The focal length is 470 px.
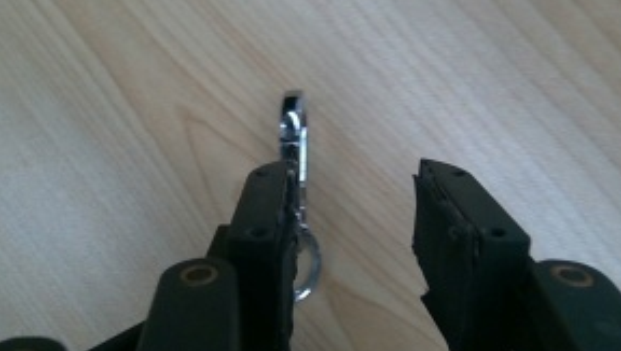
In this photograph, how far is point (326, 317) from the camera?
14.9 cm

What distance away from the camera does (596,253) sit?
0.146 metres

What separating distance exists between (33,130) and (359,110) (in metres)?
0.109

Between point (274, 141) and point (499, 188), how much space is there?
7.3 cm

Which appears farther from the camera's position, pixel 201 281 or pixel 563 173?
pixel 563 173

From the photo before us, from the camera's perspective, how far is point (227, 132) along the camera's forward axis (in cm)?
15.4

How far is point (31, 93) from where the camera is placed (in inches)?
6.25

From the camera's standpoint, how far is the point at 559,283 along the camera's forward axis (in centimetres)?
6.7

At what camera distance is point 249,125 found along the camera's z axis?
0.154 metres

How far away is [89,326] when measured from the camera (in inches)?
6.00

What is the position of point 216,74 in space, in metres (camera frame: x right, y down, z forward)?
(-0.031, -0.034, 0.156)

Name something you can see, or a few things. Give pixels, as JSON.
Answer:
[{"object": "ring", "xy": [292, 125]}]

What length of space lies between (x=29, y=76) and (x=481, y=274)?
158 millimetres

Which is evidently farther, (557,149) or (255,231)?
(557,149)

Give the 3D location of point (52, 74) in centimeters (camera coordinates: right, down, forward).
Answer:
(-8.7, -3.4, 15.9)

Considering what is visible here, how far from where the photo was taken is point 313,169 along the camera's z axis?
0.152 m

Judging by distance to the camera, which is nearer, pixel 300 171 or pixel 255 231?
pixel 255 231
